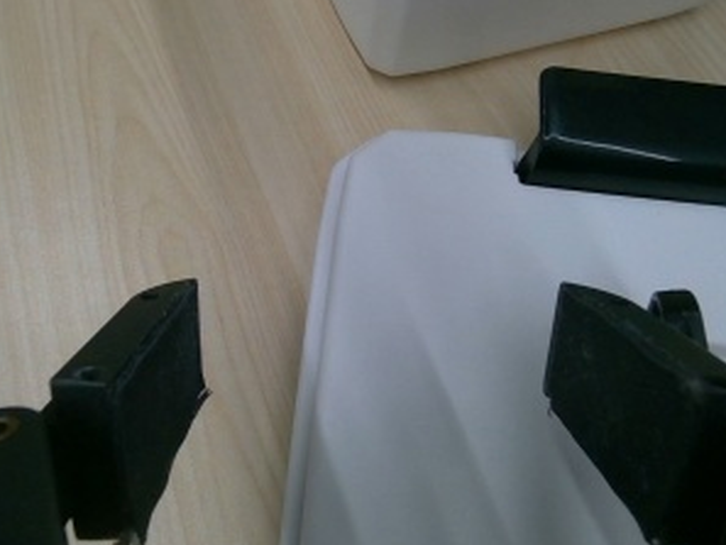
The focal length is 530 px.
Query: Give the depth of the spot at pixel x=355, y=62 relative to the camera.
Result: Approximately 21.3 cm
Query: Has the spot at pixel x=62, y=333 got more than 38 cm of space between it and the camera? Yes or no?
Result: No
Query: Is the spot at pixel x=23, y=221 or the spot at pixel x=399, y=350 the nearer one?
Result: The spot at pixel x=399, y=350
Query: Is the spot at pixel x=382, y=35 nearer the camera than the spot at pixel x=553, y=45, or is it the reverse?
Result: The spot at pixel x=382, y=35
Query: What depth does the camera see the spot at pixel x=531, y=150 at?
Result: Approximately 16.1 cm
Query: I want to know how far the spot at pixel x=382, y=35 is from the spot at pixel x=62, y=333.
Result: Approximately 14.6 cm
